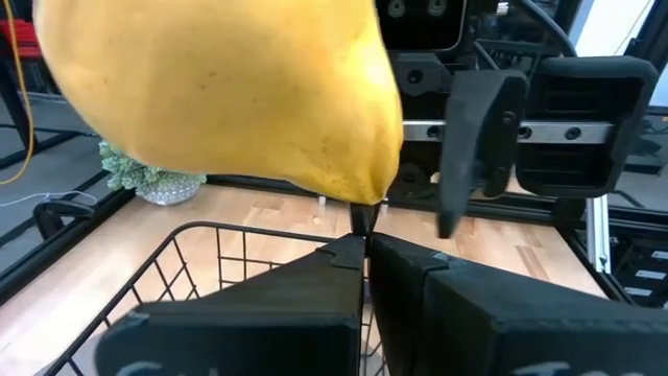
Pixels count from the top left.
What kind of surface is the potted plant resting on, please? A light wooden tabletop
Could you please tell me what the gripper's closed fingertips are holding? A yellow object
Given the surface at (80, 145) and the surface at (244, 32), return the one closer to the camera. The surface at (244, 32)
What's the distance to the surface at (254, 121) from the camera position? 8.9cm
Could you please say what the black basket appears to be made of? Metal wire
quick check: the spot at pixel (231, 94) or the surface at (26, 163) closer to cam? The spot at pixel (231, 94)
